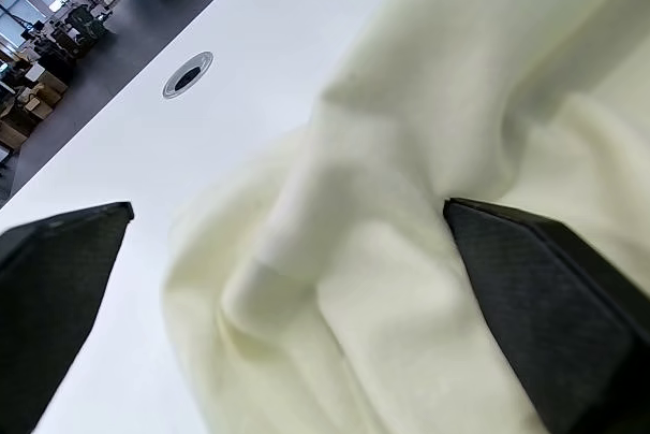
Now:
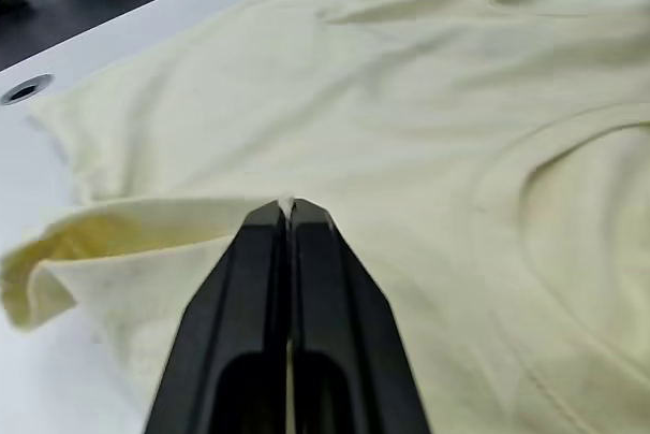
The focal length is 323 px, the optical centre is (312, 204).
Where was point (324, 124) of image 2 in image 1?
out of view
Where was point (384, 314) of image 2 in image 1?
on the gripper
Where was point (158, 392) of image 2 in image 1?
on the gripper
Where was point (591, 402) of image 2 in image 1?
out of view
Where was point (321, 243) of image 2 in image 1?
on the gripper
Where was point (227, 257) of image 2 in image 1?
on the gripper
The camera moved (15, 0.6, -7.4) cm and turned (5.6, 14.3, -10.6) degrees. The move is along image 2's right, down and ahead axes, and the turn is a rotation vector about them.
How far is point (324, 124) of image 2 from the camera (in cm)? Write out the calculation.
Same point in image 1: out of view, so can't triangulate
Depth by eye ≈ 21.4 cm
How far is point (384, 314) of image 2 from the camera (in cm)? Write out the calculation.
Same point in image 1: it moves with the camera, so can't triangulate
Depth by eye ≈ 6.2 cm
